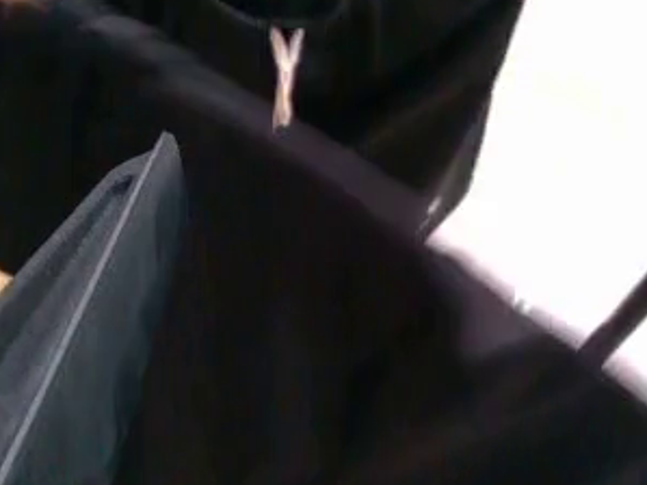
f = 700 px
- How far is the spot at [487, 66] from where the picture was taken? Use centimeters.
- The depth is 58.7 cm.
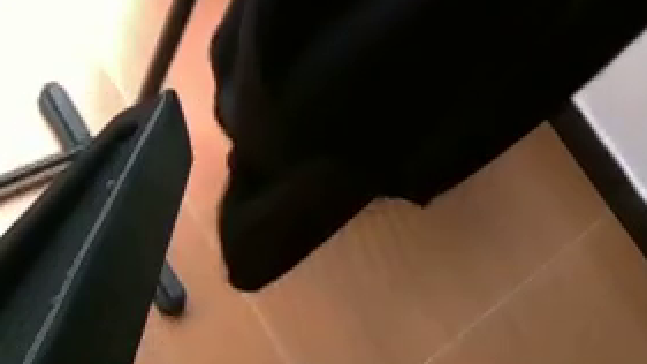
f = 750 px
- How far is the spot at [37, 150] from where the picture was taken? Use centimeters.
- The depth is 119.0 cm.
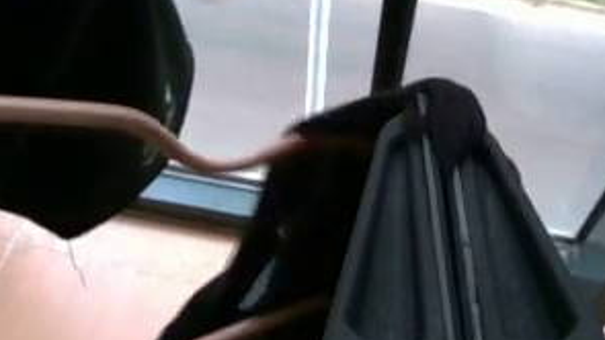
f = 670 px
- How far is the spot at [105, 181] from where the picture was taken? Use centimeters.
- The depth is 69.5 cm.
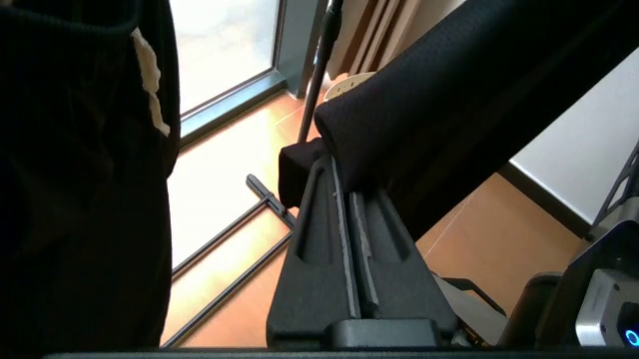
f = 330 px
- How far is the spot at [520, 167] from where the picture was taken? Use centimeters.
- The depth is 145.7 cm.
